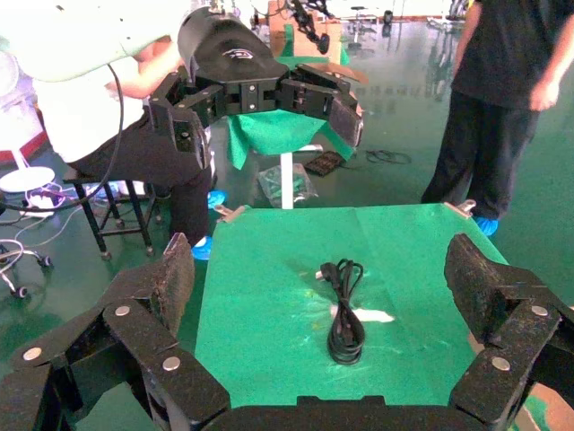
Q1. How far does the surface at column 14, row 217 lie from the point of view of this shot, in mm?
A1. 2368 mm

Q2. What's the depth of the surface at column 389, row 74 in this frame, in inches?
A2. 162.3 in

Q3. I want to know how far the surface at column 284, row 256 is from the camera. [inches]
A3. 31.7 in

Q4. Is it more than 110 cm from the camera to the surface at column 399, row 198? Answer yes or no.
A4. yes

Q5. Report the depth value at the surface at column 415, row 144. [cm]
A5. 286.3 cm

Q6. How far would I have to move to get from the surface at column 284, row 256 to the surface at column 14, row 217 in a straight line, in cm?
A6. 226.6 cm

